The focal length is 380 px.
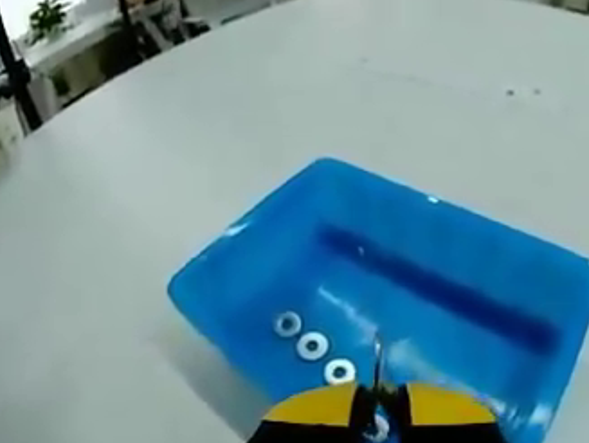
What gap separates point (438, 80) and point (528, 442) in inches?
15.48

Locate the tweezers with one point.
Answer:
(379,366)

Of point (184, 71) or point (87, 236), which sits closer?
point (87, 236)

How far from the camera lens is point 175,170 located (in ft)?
1.164

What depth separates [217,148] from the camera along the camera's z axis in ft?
1.201

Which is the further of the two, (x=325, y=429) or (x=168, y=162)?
(x=168, y=162)

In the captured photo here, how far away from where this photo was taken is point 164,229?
293 millimetres

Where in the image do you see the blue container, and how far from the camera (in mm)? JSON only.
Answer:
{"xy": [490, 290], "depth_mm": 177}

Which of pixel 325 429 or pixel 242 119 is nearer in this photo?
pixel 325 429

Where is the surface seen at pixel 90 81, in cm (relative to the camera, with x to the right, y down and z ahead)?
(-167.8, -104.4, 259.1)

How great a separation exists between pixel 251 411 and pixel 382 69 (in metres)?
0.407

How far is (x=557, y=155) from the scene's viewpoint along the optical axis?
0.261 m

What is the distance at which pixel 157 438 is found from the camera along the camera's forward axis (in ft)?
0.564

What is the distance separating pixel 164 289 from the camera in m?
0.248

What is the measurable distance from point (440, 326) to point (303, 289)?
0.266 feet

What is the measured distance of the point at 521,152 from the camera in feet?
0.897

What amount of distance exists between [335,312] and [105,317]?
0.529 feet

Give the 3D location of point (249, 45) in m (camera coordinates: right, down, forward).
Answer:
(-0.089, -0.300, 0.613)

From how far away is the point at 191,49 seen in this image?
68.4 centimetres
